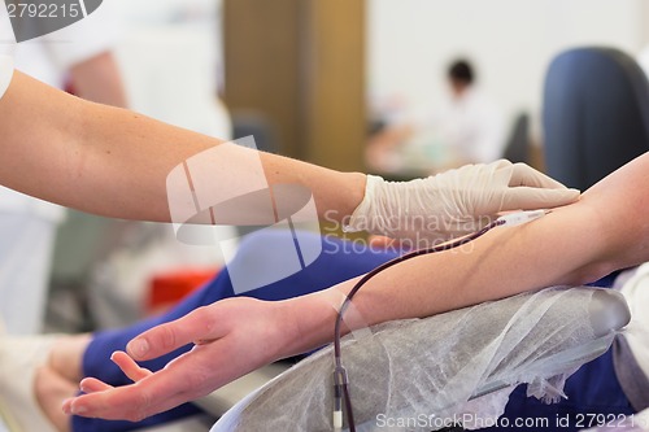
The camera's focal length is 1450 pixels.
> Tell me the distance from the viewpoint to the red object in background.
4.09 m.
